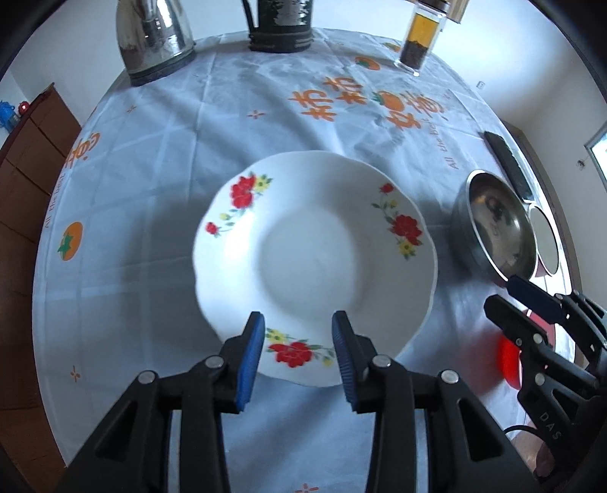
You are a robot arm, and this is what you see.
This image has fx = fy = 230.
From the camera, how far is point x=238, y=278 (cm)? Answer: Point x=238, y=278 sits about 17cm away.
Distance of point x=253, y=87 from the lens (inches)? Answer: I'd estimate 11in.
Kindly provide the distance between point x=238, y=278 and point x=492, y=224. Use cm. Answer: That's roughly 27cm.
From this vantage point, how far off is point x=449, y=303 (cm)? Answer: 19cm.
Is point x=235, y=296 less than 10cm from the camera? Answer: nope
